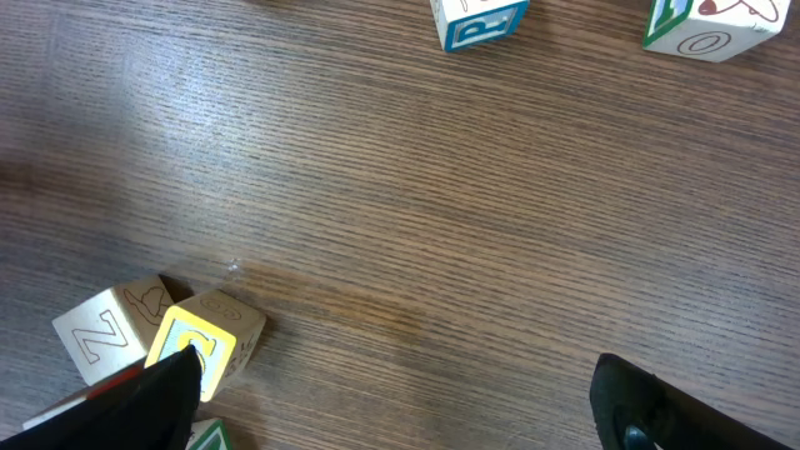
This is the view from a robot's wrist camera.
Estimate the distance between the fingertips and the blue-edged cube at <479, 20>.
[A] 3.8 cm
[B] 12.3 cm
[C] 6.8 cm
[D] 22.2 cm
B
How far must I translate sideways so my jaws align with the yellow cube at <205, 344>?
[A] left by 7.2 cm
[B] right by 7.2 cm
A
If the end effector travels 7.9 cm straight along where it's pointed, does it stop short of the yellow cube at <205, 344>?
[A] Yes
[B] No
B
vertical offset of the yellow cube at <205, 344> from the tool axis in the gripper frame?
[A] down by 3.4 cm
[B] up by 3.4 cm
A
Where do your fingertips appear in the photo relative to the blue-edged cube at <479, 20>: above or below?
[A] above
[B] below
B
